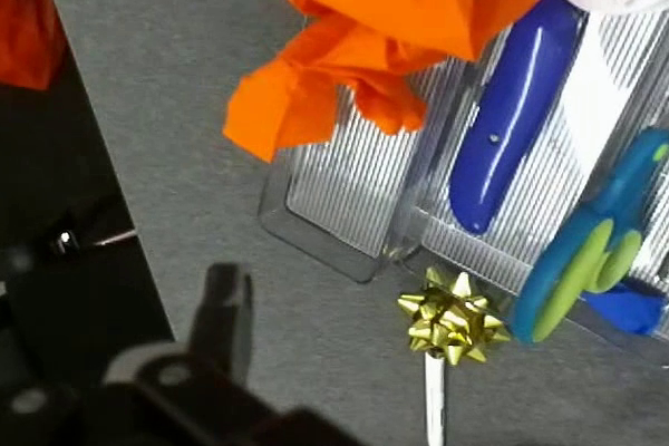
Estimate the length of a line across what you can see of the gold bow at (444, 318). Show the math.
Physical size ≈ 6.1 cm
Opposite edges: (420, 289), (481, 363)
Apparent size = √((481 - 420)² + (363 - 289)²) = 96 px
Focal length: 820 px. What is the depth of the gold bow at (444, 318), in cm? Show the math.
Distance = focal length · physical size / apparent size = 820 · 6.1 / 96 = 52.1 cm
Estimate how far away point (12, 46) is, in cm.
146.6
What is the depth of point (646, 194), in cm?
42.0
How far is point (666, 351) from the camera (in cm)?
45.4
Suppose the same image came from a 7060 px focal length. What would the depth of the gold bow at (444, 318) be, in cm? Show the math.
Distance = focal length · physical size / apparent size = 7060 · 6.1 / 96 = 448.6 cm
